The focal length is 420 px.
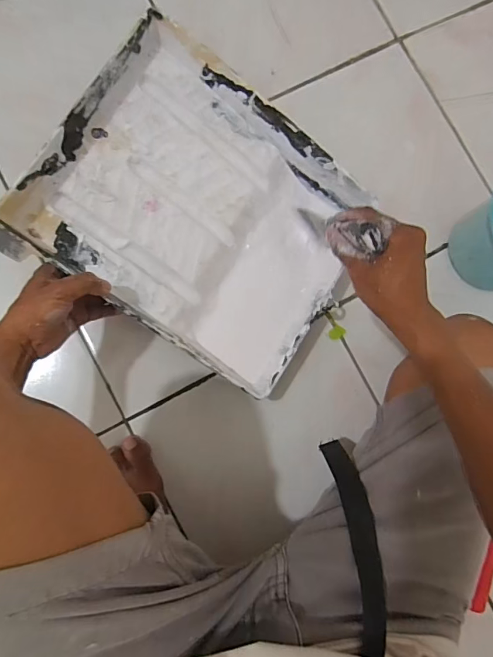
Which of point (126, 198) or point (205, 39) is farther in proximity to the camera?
point (205, 39)

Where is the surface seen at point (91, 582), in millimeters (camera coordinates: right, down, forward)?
(-84, 136, 217)

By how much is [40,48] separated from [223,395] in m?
0.558

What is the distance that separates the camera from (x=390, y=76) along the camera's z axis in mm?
633

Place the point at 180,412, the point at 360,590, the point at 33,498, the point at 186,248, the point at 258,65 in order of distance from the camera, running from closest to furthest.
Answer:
1. the point at 33,498
2. the point at 360,590
3. the point at 186,248
4. the point at 180,412
5. the point at 258,65

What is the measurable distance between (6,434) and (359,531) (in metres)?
0.297

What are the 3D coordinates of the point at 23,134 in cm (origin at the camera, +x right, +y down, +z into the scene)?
(-31.0, -26.9, 56.1)

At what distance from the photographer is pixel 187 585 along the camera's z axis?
287 millimetres

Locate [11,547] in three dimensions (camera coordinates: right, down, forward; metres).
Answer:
(-0.107, 0.100, 0.183)

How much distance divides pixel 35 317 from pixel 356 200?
41.2 cm

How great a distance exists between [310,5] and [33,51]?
0.419 metres

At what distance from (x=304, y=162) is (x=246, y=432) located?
358mm

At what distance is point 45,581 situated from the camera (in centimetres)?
19.7

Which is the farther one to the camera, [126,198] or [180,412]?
[180,412]

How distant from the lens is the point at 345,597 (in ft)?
1.090

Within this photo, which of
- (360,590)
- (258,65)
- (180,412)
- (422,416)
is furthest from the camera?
(258,65)

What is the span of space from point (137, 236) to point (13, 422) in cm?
31.4

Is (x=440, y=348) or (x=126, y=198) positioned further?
(x=126, y=198)

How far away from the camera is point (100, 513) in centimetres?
22.1

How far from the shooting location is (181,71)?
486 mm

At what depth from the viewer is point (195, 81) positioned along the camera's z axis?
493 millimetres

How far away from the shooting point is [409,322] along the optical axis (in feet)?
1.228

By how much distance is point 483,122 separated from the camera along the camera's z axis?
2.192ft
